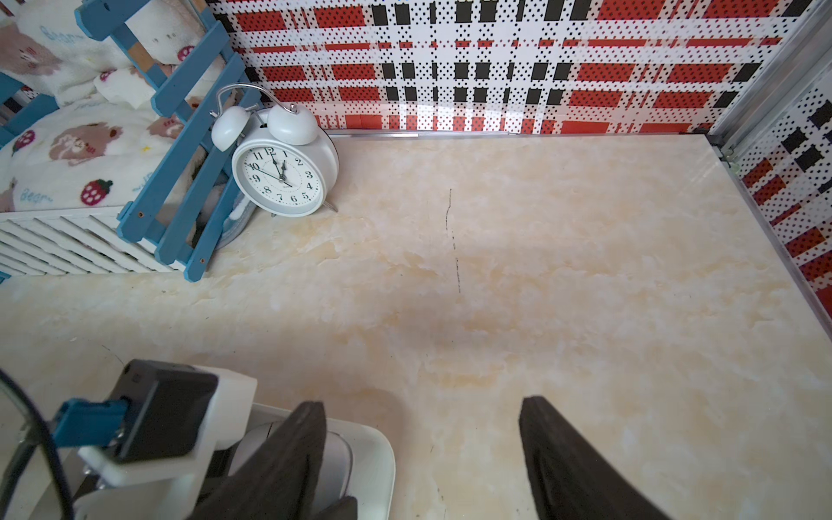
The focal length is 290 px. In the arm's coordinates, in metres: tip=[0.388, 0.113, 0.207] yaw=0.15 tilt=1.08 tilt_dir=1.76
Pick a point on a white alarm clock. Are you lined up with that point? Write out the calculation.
White alarm clock: at (284, 159)
Spot straight below the gripper: (436, 457)
Offset right in the image ≈ -0.161 m
Offset up in the image ≈ 0.258 m
Image right, in the arm's axes = (cos(yaw), sin(yaw)) = (cos(0.15), sin(0.15)) = (0.989, 0.149)
Image up, in the arm's axes = (-sin(yaw), cos(yaw)) = (-0.149, 0.989)
Move = offset right × image right + offset up × image up = -0.161 × (0.989, 0.149) + 0.258 × (-0.149, 0.989) = (-0.198, 0.231) m
New position = tip + move = (0.388, 0.113) + (-0.198, 0.231) = (0.190, 0.344) m
Distance to move = √((-0.198)² + 0.231²) = 0.304 m
Lined up (within 0.02 m)? 0.304 ≥ 0.02, so no
